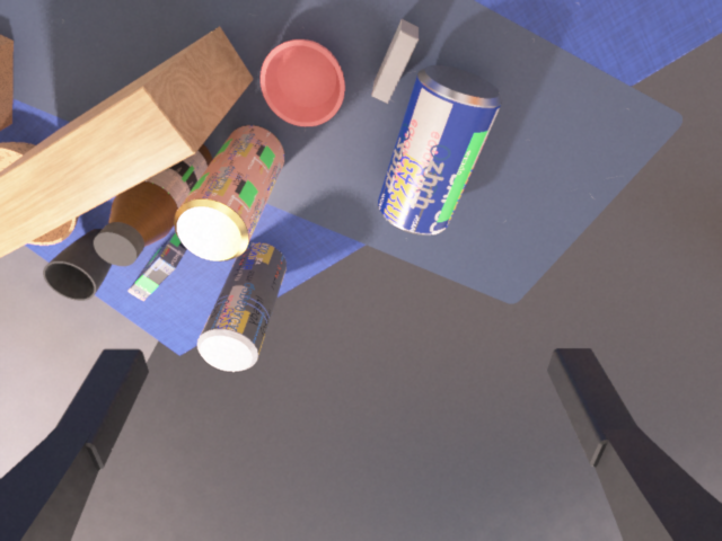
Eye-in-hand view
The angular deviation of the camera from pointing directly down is 39°.
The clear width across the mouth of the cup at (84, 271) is 4.7 cm.
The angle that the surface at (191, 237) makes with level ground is 0°.
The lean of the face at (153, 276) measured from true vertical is 90°.
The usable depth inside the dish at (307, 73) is 1.9 cm.
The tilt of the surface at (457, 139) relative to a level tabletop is 10°.
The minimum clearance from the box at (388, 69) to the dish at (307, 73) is 2.2 cm.
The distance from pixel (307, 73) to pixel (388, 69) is 7.5 cm.
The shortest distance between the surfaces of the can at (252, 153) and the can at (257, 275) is 7.4 cm.
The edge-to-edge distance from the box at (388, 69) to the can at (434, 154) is 1.1 cm.
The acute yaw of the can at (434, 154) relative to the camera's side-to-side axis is 76°.
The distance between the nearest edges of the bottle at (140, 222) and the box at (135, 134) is 0.8 cm.
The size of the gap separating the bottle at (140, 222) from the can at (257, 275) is 8.0 cm.
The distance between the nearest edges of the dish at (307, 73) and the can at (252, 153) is 2.6 cm.
